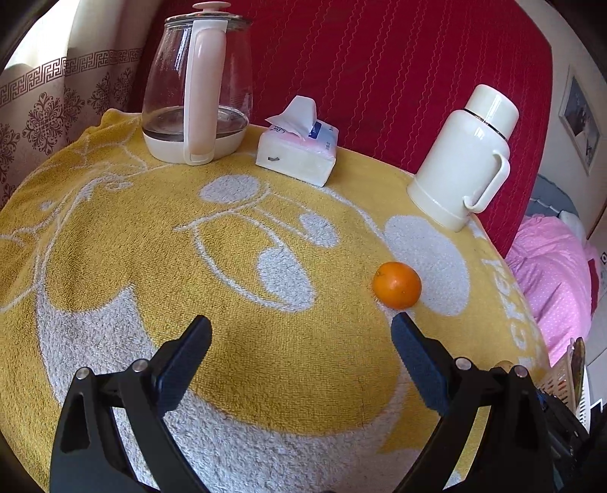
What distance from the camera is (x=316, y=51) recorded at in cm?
49.4

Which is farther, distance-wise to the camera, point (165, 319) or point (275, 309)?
point (275, 309)

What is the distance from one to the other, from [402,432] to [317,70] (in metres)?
0.769

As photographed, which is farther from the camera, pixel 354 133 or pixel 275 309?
pixel 354 133

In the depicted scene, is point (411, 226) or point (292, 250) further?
point (411, 226)

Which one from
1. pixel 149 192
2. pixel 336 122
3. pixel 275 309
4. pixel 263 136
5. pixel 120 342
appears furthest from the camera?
pixel 336 122

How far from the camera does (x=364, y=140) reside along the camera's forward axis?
2.116 ft

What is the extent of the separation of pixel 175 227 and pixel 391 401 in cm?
20.7

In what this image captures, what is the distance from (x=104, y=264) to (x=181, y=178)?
12.8 cm

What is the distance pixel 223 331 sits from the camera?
13.2 centimetres

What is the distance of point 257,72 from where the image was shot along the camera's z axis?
1.723 ft

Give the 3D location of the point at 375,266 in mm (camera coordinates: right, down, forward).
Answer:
(68, 14, 206)

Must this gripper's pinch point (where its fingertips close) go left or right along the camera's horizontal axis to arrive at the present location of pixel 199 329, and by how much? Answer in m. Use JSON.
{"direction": "left", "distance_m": 0.046}

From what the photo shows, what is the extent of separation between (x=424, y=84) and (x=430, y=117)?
120 mm

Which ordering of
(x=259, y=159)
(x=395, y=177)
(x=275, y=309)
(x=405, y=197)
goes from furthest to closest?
(x=395, y=177) → (x=405, y=197) → (x=259, y=159) → (x=275, y=309)

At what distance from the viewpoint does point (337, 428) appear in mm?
107

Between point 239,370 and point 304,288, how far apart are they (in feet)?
0.252

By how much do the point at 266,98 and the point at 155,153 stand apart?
0.474 m

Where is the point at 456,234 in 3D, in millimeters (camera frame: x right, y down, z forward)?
(252, -26, 319)

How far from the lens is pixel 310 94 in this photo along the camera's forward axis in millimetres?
568

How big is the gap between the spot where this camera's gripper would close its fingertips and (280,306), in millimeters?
29

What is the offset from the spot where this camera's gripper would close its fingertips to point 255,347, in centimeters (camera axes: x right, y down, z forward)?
(-2.7, 2.4, 0.1)

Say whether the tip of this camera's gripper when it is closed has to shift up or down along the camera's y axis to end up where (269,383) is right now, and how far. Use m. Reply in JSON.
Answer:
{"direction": "down", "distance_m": 0.042}

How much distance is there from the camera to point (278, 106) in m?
0.586

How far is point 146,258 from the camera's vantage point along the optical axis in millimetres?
144

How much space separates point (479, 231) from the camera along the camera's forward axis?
14.20 inches

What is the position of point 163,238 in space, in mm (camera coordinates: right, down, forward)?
(-106, -9, 158)
